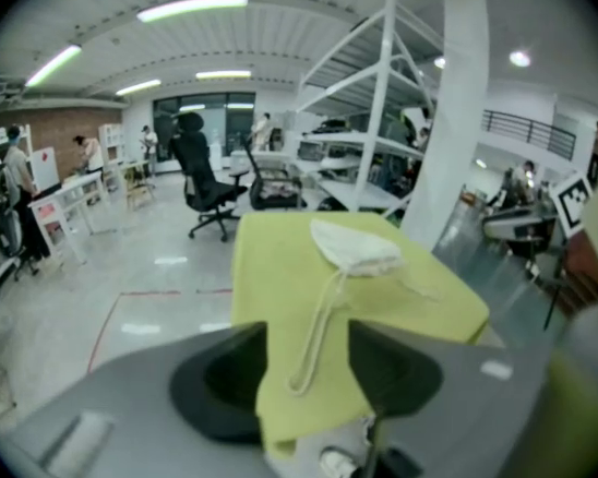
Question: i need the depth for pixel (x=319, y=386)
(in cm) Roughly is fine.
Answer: About 18cm

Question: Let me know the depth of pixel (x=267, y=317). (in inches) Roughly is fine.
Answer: About 11in

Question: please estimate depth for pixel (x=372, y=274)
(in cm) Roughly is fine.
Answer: About 37cm

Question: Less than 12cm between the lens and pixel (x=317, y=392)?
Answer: No

